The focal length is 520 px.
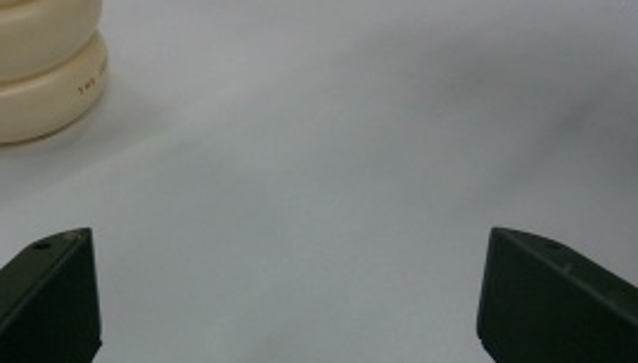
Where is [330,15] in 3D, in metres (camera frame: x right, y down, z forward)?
(0.007, -0.118, 0.382)

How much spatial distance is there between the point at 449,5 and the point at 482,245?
23.8cm

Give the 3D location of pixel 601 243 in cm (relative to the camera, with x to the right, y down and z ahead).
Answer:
(12.7, 2.9, 25.1)

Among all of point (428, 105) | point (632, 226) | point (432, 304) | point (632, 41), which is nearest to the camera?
point (432, 304)

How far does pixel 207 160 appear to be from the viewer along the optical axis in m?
0.251

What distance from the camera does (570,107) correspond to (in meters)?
0.331

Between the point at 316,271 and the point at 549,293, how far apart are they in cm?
13.3

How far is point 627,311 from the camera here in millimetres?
74

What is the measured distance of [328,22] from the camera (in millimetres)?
374

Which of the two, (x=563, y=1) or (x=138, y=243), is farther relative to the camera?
(x=563, y=1)

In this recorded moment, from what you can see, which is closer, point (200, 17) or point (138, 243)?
point (138, 243)

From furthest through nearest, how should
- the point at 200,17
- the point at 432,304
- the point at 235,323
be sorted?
the point at 200,17 > the point at 432,304 > the point at 235,323

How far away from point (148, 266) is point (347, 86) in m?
0.171

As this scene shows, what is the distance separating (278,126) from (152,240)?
0.100m

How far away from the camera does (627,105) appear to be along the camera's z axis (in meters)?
0.339

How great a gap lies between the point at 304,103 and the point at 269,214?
0.091 meters

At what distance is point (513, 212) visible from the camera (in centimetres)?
25.7

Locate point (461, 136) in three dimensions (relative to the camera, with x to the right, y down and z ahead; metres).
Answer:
(0.076, -0.024, 0.296)

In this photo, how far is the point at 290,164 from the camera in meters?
0.258

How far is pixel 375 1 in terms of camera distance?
407 mm

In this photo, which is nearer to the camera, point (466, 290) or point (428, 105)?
point (466, 290)

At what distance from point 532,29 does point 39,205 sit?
0.350m

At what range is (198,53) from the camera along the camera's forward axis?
32.3 cm
